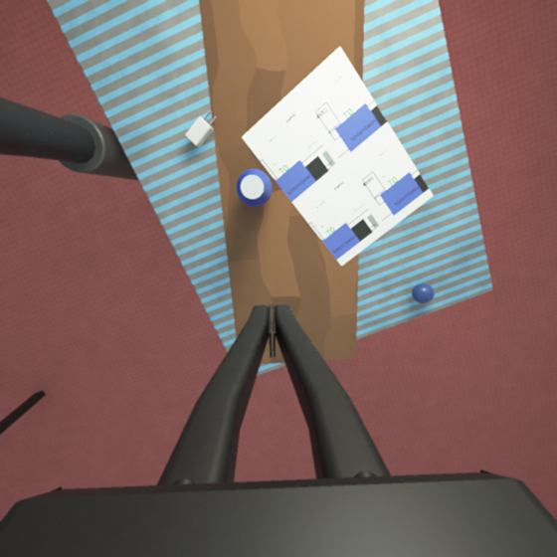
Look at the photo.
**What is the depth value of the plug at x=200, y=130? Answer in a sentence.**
The plug at x=200, y=130 sits about 45.8 cm away.

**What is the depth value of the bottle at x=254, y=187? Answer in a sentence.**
The bottle at x=254, y=187 sits about 36.8 cm away.

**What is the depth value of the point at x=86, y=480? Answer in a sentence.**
The point at x=86, y=480 sits about 166.8 cm away.

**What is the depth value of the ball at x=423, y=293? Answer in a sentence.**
The ball at x=423, y=293 sits about 53.2 cm away.

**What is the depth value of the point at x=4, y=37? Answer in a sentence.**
The point at x=4, y=37 sits about 105.4 cm away.

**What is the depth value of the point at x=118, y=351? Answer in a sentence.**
The point at x=118, y=351 sits about 143.3 cm away.

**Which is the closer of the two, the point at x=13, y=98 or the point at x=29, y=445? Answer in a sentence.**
The point at x=13, y=98 is closer to the camera.

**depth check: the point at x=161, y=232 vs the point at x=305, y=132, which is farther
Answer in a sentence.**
The farther one is the point at x=161, y=232.

